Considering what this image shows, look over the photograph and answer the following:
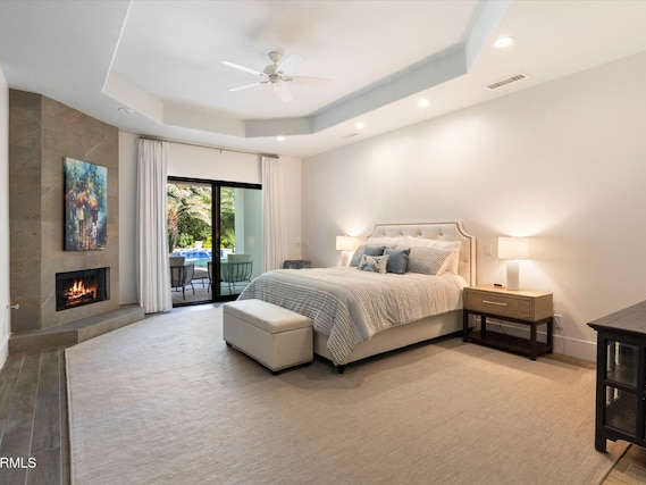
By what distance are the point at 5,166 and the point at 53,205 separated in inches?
26.6

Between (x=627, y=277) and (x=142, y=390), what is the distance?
4.36 m

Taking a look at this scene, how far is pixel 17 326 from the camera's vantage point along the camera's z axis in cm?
389

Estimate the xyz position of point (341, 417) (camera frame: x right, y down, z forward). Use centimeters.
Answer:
(12, 119, 237)

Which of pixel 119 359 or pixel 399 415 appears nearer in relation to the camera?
pixel 399 415

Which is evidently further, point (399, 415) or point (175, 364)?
point (175, 364)

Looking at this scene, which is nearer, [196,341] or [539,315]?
[539,315]

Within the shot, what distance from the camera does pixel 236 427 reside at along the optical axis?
225cm

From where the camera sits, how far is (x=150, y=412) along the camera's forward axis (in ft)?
8.02

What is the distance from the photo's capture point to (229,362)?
341cm

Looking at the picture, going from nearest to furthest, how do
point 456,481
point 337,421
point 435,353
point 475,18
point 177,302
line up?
1. point 456,481
2. point 337,421
3. point 475,18
4. point 435,353
5. point 177,302

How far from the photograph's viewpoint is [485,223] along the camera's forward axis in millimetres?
4348

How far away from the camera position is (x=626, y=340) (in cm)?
191

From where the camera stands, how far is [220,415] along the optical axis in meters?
2.41

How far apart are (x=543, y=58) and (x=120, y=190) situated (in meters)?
5.74

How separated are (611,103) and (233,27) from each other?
11.7 feet

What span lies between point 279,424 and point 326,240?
4.84m

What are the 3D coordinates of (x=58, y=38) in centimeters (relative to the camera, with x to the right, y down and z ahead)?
(-214, -165, 279)

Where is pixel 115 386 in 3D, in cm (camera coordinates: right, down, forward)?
(-172, 119, 287)

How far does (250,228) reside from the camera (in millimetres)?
7013

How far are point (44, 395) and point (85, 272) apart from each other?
2.47m

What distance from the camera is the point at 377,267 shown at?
4417 mm

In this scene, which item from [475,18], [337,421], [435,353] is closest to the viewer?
[337,421]
